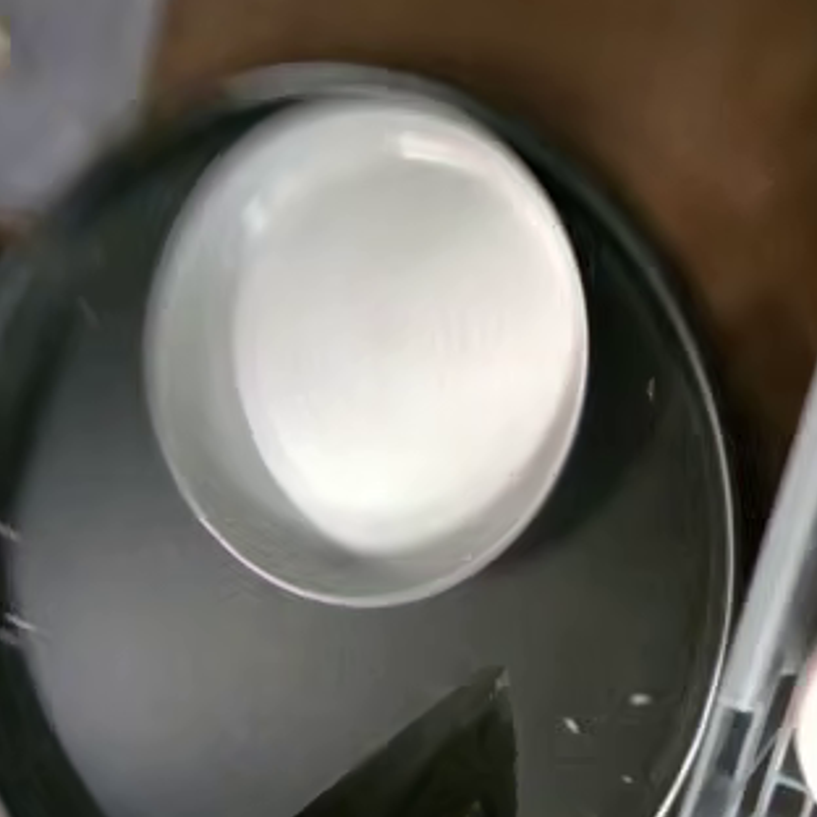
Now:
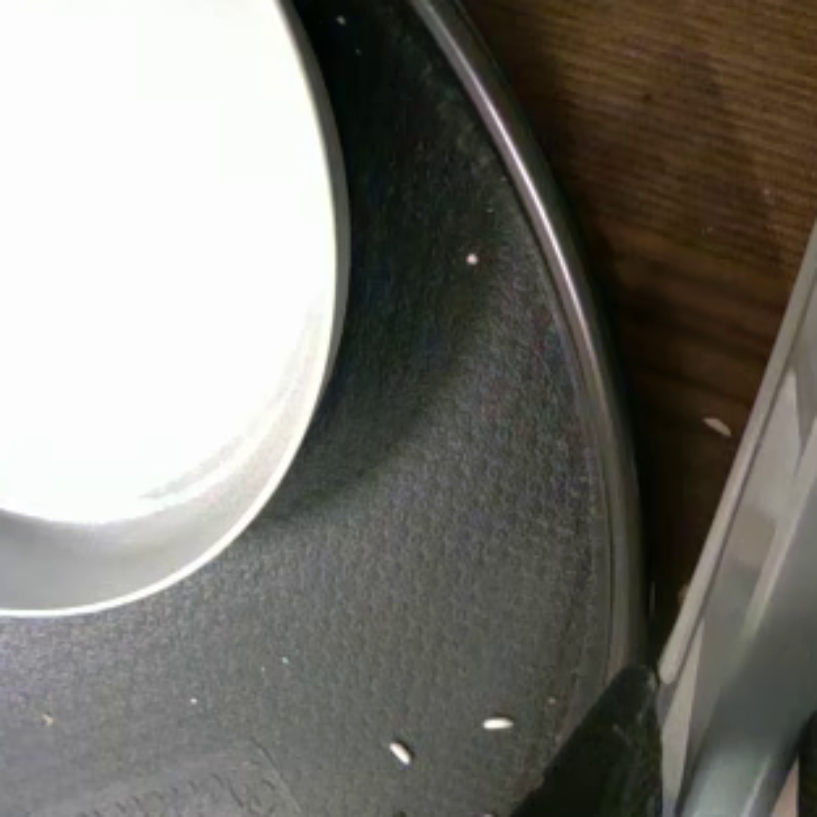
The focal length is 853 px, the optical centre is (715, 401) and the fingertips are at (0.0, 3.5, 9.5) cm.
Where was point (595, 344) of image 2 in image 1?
[724, 445]
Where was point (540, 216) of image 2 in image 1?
[693, 366]
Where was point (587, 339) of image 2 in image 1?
[719, 441]
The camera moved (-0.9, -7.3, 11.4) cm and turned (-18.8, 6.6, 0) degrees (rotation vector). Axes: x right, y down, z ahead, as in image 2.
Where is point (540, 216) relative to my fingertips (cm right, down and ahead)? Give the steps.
In image 1: (693, 366)
Lens distortion: small
With the camera's turn undone = (693, 366) rotated by (18.8, -6.6, 0) degrees = (588, 69)
Disparity in y = 69 - 216 = -147 px
Pixels from centre = 69 - 401 = -332 px
Depth = (focal length * move down - pixels from centre * move ahead) / disparity = (853 * (-7.3) - (-332) * 11.4) / (-147) = (-6226.9 - (-3784.8)) / (-147) = -2442.1 / (-147) = 16.6 cm
Right of the camera = (x - centre x) * depth / focal length = (540 - 715) * 16.6 / 853 = -3.4 cm
Down from the camera = (y - centre y) * depth / focal length = (216 - 401) * 16.6 / 853 = -3.6 cm
From the fingertips = (right, down, depth) - fingertips = (-3.4, -3.6, 16.6) - (0.0, 3.5, 9.5) = (-3.4, -7.1, 7.1) cm
Between the fingers? no
